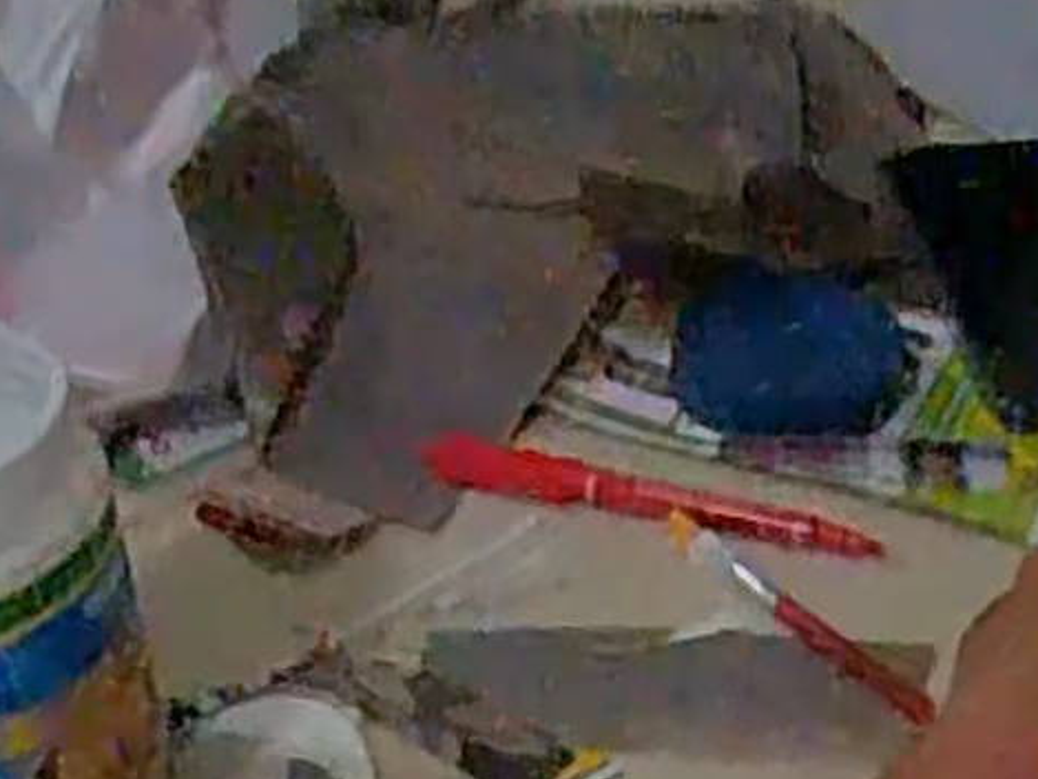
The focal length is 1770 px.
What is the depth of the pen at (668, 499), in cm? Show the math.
Edge pixels: (422, 454), (877, 539)
Real size across the view ≈ 13.1 cm
Size in pixels = √((877 − 422)² + (539 − 454)²) = 463 px
Distance from the camera = focal length × real size ÷ size in pixels = 1770 × 13.1 ÷ 463 = 50.1 cm
